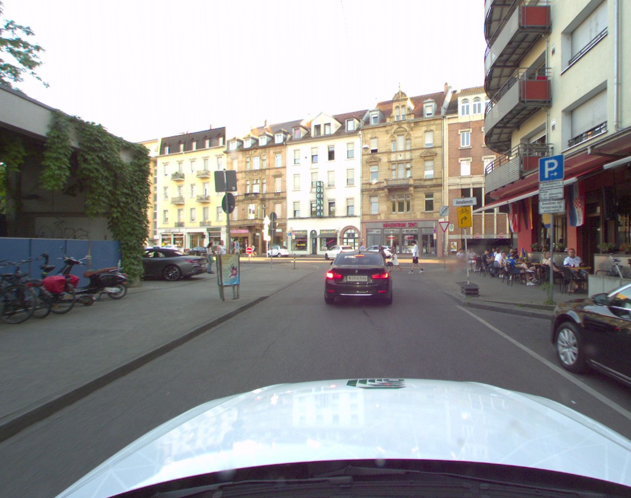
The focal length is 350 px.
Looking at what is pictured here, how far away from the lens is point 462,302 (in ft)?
30.4

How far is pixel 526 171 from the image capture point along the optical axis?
1203 cm

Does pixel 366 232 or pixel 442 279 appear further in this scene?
pixel 366 232

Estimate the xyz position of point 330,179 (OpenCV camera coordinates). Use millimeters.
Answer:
(2335, -9367, 48316)

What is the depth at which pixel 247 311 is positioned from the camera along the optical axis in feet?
29.4

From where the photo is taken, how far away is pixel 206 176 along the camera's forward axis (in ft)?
195

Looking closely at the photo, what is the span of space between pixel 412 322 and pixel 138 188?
11051 millimetres

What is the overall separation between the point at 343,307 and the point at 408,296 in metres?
2.83

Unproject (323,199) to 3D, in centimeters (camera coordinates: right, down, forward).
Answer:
(145, -663, 4837)

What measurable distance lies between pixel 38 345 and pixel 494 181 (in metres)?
15.4

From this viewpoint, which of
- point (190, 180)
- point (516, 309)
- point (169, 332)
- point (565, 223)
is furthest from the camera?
point (190, 180)

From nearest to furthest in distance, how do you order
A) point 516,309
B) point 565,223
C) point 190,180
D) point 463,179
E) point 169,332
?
point 169,332
point 516,309
point 565,223
point 463,179
point 190,180

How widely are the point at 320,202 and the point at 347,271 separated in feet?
130

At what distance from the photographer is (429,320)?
22.7 feet

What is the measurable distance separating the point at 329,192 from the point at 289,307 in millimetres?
40048

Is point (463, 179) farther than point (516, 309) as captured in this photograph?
Yes

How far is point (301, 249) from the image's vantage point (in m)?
50.6

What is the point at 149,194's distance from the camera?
14009 millimetres

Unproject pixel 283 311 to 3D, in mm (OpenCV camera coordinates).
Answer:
(-686, 1480, 8726)

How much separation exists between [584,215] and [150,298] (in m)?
13.4

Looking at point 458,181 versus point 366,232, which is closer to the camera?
point 458,181

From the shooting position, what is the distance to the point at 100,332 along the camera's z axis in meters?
6.65

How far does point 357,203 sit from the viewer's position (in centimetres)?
4596
